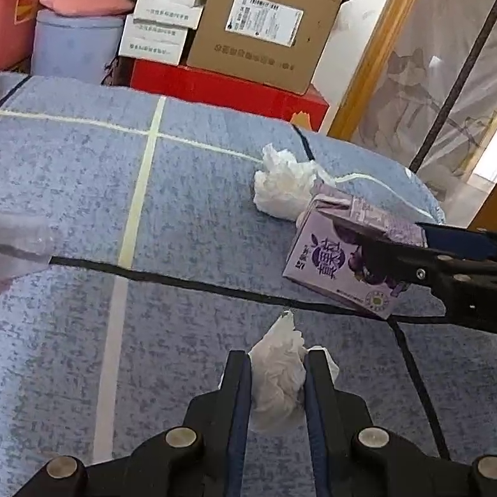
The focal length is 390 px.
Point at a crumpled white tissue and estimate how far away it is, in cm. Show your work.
Location: (278, 377)
Endpoints: (278, 318), (278, 434)
Span in pixels = 434 - 318 = 116 px
Real span: about 4.0 cm
Distance from the camera = focal length * real span / span in pixels = 390 * 4.0 / 116 = 13.4 cm
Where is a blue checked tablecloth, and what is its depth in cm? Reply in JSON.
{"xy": [28, 356], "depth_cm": 13.2}
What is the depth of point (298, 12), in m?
0.617
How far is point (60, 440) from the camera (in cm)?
11.4
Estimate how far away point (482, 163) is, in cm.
136.3
